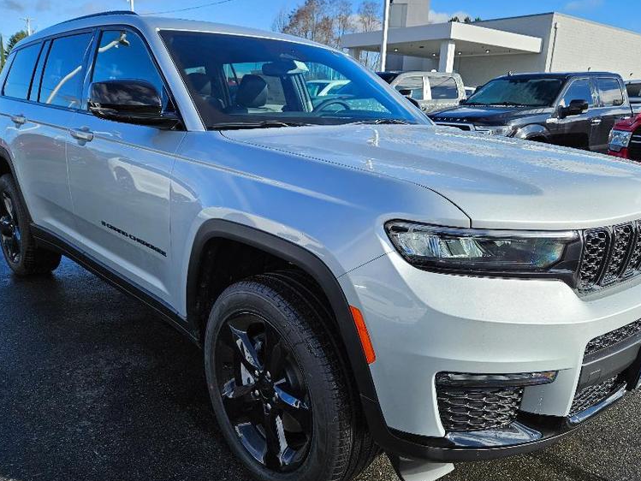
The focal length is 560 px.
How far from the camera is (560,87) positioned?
8700 mm

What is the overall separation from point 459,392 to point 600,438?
1378mm

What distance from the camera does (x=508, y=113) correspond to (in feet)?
26.5

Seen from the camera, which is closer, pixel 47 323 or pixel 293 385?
pixel 293 385

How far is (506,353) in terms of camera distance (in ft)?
5.15

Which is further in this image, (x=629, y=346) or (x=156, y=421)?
(x=156, y=421)

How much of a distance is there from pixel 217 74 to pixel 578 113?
7134 millimetres

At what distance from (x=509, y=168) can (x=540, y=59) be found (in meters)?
42.6

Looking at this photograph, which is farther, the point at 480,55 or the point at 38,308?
the point at 480,55

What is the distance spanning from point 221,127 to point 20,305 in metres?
2.54

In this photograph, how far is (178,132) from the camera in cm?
251

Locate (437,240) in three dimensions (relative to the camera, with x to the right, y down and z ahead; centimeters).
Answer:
(34, 0, 161)

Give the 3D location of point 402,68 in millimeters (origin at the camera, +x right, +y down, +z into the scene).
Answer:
(7127, -14826, 48919)

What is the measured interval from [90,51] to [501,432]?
3.07 m

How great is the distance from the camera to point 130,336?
11.8 feet

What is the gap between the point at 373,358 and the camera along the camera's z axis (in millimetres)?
1661

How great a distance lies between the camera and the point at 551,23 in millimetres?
38611

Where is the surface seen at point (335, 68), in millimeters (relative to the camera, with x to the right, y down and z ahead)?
(94, -1035, 3411)

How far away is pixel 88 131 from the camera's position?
3.16m

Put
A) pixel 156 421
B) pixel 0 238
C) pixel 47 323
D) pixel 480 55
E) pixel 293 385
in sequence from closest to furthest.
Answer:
pixel 293 385, pixel 156 421, pixel 47 323, pixel 0 238, pixel 480 55

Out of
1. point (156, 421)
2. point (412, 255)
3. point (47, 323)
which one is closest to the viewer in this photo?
point (412, 255)

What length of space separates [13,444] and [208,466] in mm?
866

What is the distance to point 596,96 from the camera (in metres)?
9.28
